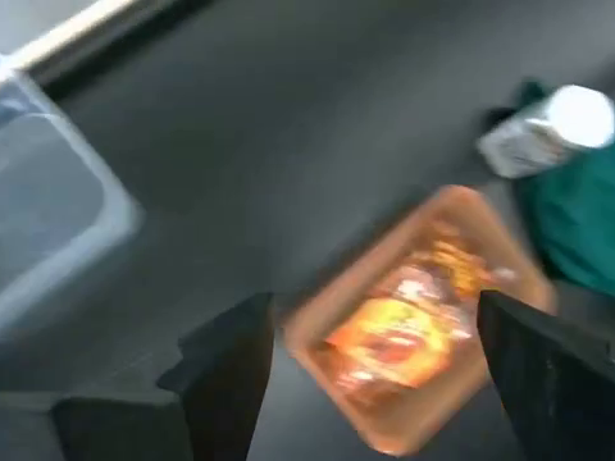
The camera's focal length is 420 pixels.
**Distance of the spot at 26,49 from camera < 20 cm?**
No

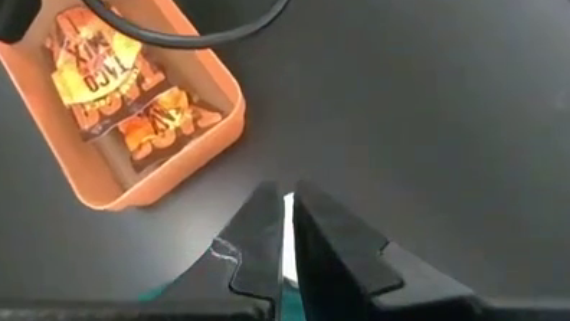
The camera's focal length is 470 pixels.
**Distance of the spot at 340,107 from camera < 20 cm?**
No

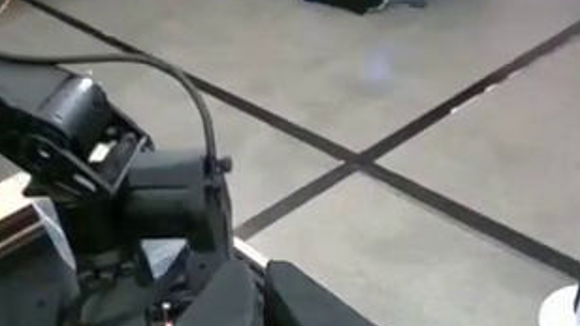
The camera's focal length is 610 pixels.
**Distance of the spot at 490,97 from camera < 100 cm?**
No

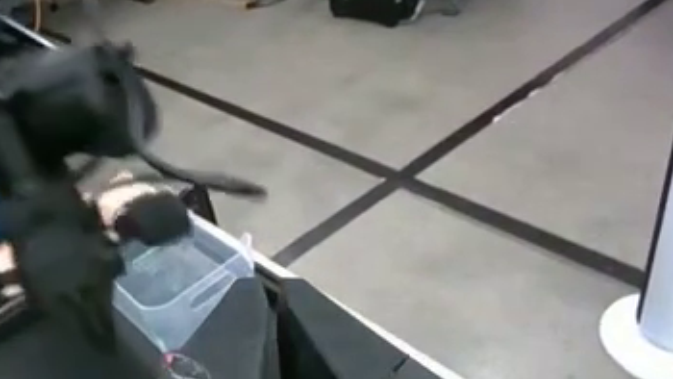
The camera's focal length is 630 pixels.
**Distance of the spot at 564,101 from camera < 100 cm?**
No

